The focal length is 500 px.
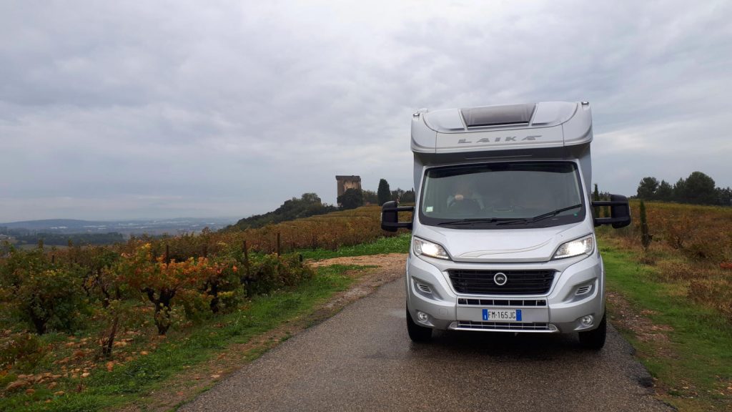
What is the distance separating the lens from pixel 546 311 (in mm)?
4852

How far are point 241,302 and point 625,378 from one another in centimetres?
640

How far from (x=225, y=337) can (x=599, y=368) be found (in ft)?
15.0

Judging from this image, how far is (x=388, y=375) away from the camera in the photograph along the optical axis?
484cm

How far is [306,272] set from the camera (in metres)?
11.9

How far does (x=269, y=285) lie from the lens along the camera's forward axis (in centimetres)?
1059

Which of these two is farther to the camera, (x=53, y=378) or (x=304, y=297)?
(x=304, y=297)

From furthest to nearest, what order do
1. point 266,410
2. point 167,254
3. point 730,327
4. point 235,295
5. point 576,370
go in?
point 167,254
point 235,295
point 730,327
point 576,370
point 266,410

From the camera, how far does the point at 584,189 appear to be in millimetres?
5664

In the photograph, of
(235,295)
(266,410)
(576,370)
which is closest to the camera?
(266,410)

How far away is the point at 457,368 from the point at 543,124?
117 inches

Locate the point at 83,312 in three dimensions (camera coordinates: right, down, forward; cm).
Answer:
(-501, 188, 878)

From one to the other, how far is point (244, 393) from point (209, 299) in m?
3.33

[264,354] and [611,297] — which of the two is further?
[611,297]

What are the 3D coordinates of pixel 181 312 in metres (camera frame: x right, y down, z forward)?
(-2.70, 1.56, 7.27)

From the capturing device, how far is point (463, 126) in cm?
607

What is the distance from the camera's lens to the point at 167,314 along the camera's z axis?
705cm

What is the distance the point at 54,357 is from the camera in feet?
21.5

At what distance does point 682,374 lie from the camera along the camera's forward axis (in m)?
4.87

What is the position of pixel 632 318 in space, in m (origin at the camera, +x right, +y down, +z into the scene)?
(4.04, 1.71, 7.50)

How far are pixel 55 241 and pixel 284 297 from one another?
1239cm

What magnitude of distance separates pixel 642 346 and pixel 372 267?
32.2 ft

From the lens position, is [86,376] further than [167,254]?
No
